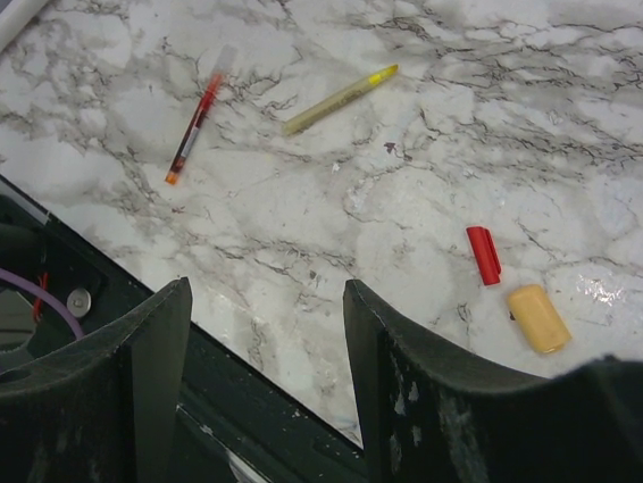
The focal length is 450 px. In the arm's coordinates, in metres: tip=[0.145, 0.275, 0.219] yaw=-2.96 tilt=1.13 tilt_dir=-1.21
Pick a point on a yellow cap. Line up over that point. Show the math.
Yellow cap: at (533, 309)
Where the gripper would land: (376, 314)
Error right in the image ~ 0.104 m
Error up in the image ~ -0.001 m
Image right, in the arm's axes = (cos(yaw), sin(yaw)) = (cos(-2.96), sin(-2.96)) = (-0.984, -0.181)
Image up, in the arm's axes = (-sin(yaw), cos(yaw)) = (0.181, -0.984)
Move = error right * image right + error up * image up = 0.104 * (-0.984, -0.181) + (-0.001) * (0.181, -0.984) = (-0.103, -0.018) m
New position = tip + move = (0.145, 0.275) + (-0.103, -0.018) = (0.042, 0.257) m
Length of the move = sqrt((-0.103)**2 + (-0.018)**2) = 0.105 m
Lined up before the move (within 0.02 m)? 0.105 >= 0.02, so no
